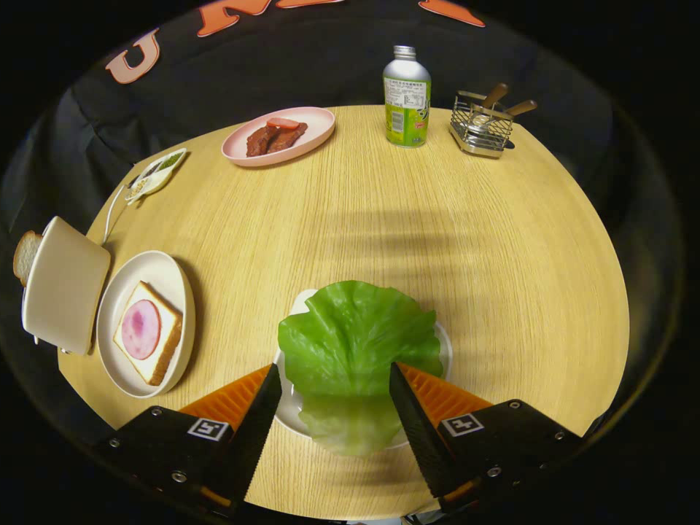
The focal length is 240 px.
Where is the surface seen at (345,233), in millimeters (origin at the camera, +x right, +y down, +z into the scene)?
(-4, -33, 240)

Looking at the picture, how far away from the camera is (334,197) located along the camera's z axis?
0.27 meters

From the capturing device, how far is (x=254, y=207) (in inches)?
10.92

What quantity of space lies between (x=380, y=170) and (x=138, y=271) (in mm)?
362

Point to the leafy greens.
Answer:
[356,339]

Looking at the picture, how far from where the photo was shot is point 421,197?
0.836 feet

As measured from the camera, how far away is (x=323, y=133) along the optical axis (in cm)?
29.8

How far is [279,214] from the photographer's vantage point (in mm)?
264

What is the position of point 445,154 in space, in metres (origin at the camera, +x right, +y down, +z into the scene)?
(0.140, -0.178, 0.291)

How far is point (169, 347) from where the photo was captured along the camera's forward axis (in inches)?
7.04

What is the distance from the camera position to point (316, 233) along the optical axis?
0.800ft

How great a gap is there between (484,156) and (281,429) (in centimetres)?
46.1

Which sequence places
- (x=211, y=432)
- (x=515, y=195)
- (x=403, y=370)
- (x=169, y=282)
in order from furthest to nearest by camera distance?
(x=515, y=195), (x=169, y=282), (x=403, y=370), (x=211, y=432)

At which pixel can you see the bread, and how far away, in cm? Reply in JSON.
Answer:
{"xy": [149, 332], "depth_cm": 17.9}

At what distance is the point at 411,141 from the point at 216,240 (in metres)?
0.30

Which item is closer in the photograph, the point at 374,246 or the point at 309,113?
the point at 374,246

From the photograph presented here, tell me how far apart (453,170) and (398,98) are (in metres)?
0.13

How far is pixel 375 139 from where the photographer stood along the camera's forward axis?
0.32m

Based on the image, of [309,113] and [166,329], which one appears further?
[309,113]
